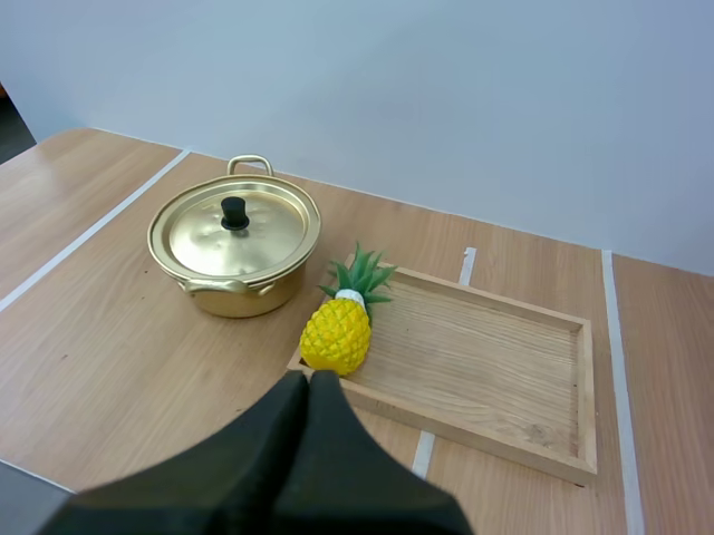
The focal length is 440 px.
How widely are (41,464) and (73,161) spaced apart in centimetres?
46.6

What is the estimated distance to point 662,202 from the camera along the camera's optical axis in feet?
1.592

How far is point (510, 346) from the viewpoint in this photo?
1.403 feet

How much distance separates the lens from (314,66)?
0.513 m

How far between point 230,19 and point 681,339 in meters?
0.616

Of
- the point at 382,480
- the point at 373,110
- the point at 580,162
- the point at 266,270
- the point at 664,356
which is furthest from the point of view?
the point at 373,110

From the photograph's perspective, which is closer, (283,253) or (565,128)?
(283,253)

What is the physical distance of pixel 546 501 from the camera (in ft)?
1.100

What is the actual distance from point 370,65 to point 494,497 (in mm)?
448

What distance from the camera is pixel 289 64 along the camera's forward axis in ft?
1.709

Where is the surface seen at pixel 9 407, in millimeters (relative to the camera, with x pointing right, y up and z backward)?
(-301, -117, -369)

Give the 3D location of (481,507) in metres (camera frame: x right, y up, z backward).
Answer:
(0.092, -0.182, -0.330)

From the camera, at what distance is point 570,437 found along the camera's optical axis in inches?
14.34

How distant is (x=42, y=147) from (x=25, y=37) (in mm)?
153

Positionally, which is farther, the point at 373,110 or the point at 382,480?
the point at 373,110

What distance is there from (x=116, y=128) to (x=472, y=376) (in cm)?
65.7

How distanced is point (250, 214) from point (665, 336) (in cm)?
45.5

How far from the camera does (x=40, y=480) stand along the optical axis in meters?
0.335

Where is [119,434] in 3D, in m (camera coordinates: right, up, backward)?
(-0.200, -0.136, -0.357)

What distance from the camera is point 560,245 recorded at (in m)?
0.550

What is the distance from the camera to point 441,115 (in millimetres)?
502

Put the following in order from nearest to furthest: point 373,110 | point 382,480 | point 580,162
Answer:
point 382,480
point 580,162
point 373,110
